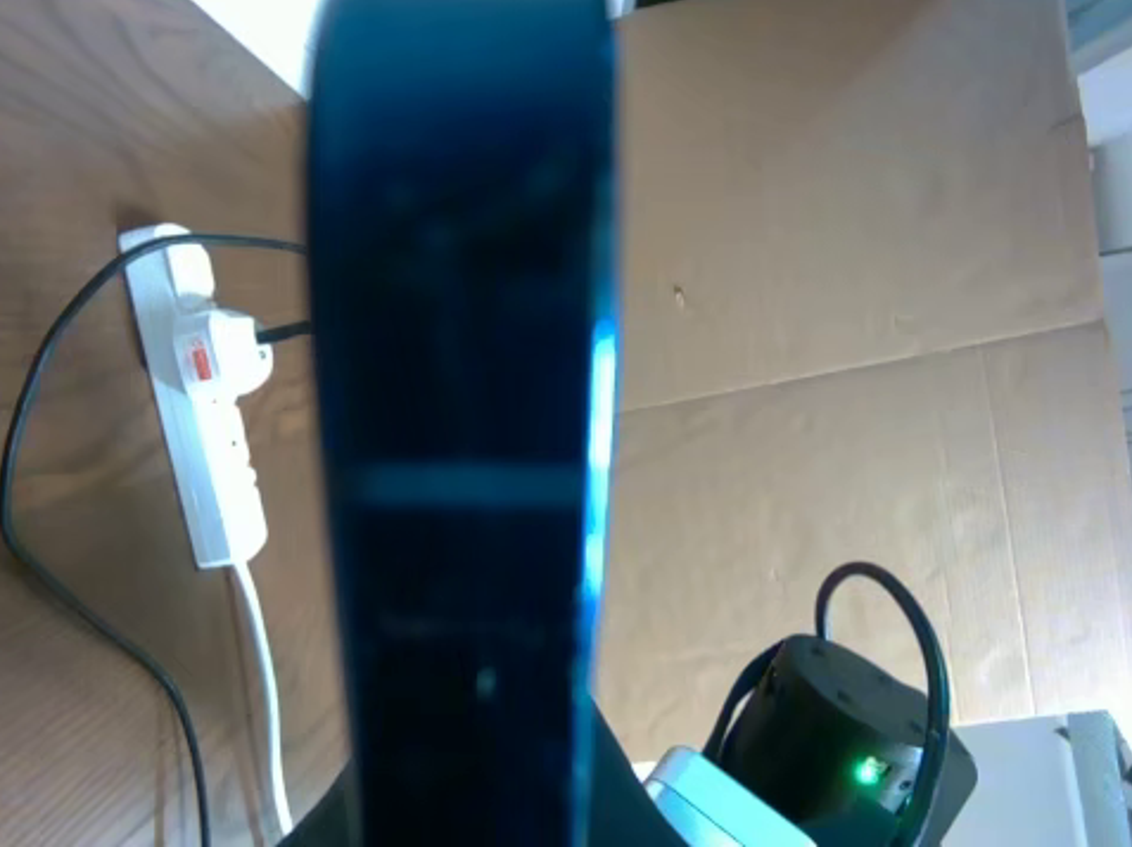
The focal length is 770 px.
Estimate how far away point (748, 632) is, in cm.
86.4
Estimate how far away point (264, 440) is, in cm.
58.7
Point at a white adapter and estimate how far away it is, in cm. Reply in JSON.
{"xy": [207, 359], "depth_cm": 42.9}
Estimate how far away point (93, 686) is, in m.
0.355
